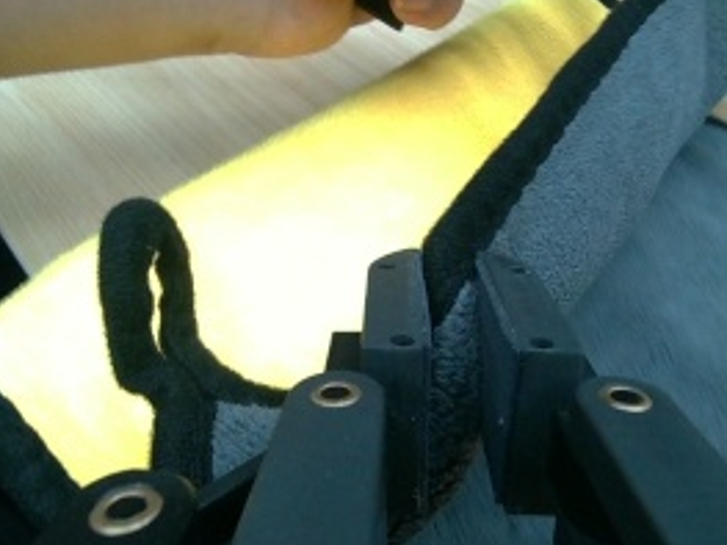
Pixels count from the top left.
- i need the depth for pixel x=142, y=125
Options: 506 millimeters | 255 millimeters
- 255 millimeters
- What's the camera's distance to pixel x=363, y=45?
Options: 163 millimeters | 88 millimeters | 300 millimeters | 555 millimeters
- 300 millimeters
- Checking: how far is pixel x=363, y=45 from pixel x=410, y=344?
Options: 252 millimeters | 72 millimeters | 135 millimeters
- 252 millimeters
- Compute the depth of pixel x=34, y=214 in camera coordinates.
Options: 220 millimeters | 396 millimeters
- 220 millimeters
- What is the depth value of pixel x=457, y=540?
Options: 265 millimeters | 129 millimeters
- 129 millimeters
- Is the distance from the camera to pixel x=429, y=40 smaller than the distance from the camera to pixel x=410, y=344?
Options: No | Yes
- No
